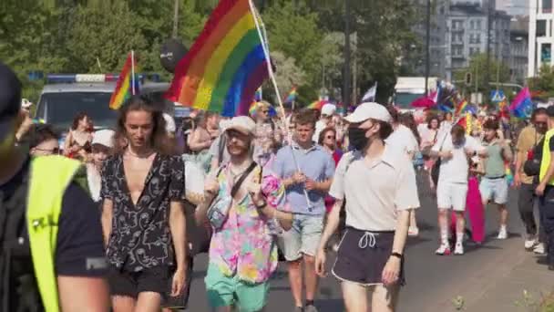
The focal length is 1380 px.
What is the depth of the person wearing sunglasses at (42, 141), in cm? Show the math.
Edge pixels: (21, 140), (58, 140)
Physical size ≈ 23.1 cm
Size in pixels = 58 - 21 = 37 px
Distance from the camera = focal length · physical size / size in pixels = 1380 · 23.1 / 37 = 861.6 cm
